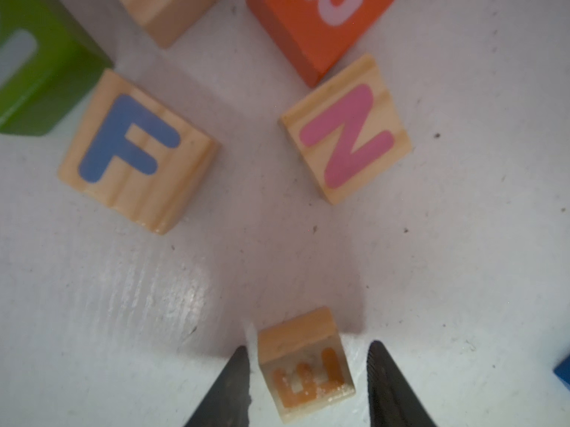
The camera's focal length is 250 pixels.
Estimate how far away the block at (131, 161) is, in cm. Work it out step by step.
Real size ≈ 3.0 cm
Edge pixels: (106, 205), (164, 106)
Size in pixels = sqrt((164 - 106)^2 + (205 - 106)^2) = 115 px
Depth = focal length * real size / size in pixels = 250 * 3.0 / 115 = 6.5 cm
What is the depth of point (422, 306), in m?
0.108
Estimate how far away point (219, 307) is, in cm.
9.6
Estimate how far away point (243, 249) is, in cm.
9.2
